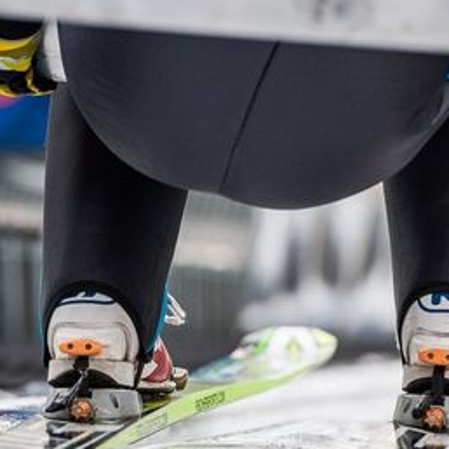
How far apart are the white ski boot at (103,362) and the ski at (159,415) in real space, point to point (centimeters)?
15 cm
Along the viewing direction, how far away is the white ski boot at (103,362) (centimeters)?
206 cm
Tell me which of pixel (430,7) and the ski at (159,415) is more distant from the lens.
the ski at (159,415)
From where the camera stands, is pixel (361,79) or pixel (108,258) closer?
pixel (361,79)
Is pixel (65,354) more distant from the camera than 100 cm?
yes
